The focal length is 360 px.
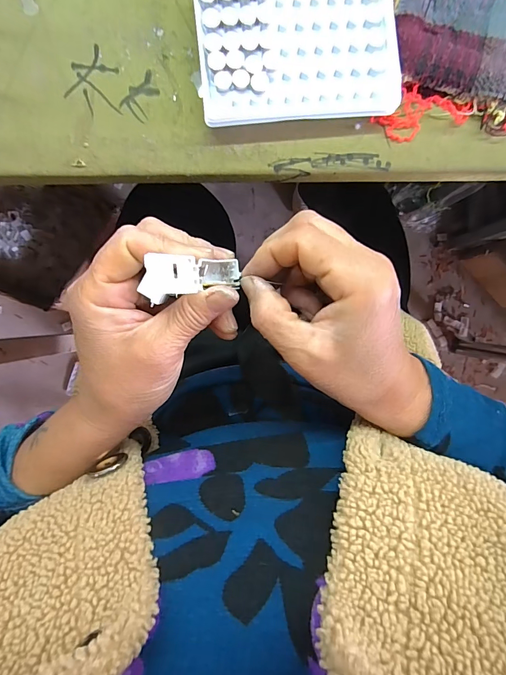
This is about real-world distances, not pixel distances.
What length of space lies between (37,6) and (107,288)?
0.21m

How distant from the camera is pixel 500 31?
0.749 feet

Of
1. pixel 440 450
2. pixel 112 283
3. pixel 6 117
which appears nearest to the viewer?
pixel 112 283

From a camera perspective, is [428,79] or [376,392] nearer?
[376,392]

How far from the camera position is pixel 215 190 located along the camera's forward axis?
3.313 feet

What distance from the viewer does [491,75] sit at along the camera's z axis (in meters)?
0.23

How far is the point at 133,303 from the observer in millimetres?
205

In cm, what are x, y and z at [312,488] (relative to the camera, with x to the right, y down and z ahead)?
(3.3, 8.2, 20.0)

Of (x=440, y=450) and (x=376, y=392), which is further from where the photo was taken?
(x=440, y=450)

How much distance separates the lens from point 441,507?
6.84 inches

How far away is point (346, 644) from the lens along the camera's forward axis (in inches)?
5.05

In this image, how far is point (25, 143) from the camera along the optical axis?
23.9 cm

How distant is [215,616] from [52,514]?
103mm

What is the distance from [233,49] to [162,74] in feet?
0.17

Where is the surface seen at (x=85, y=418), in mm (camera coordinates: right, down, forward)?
(-99, 48, 220)

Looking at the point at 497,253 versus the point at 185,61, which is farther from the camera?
the point at 497,253

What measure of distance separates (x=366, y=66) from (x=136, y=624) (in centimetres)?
32.8

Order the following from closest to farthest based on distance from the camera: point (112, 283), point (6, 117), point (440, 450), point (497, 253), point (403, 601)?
point (403, 601) < point (112, 283) < point (440, 450) < point (6, 117) < point (497, 253)

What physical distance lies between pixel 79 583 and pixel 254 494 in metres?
0.09

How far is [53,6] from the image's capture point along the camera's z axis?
235 mm

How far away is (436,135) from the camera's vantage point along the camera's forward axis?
24.7 centimetres

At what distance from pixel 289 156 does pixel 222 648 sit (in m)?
0.27

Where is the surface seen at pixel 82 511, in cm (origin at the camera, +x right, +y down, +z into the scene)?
(-9.1, 9.3, 20.1)
